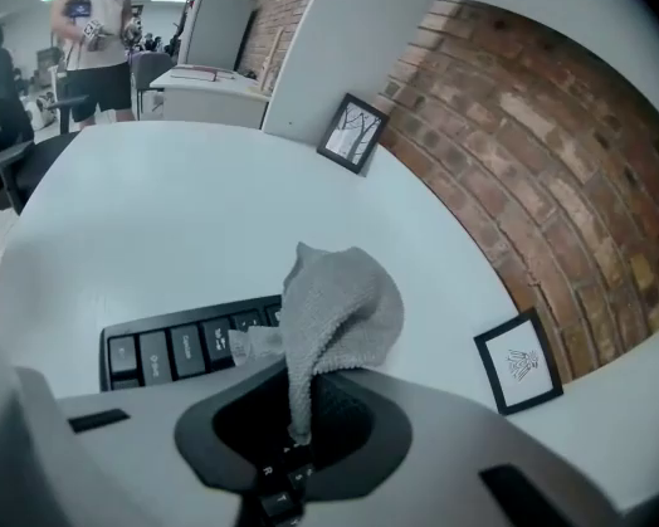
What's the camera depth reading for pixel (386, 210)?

385 mm

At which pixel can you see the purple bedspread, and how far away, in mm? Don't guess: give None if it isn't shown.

None

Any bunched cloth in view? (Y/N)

Y

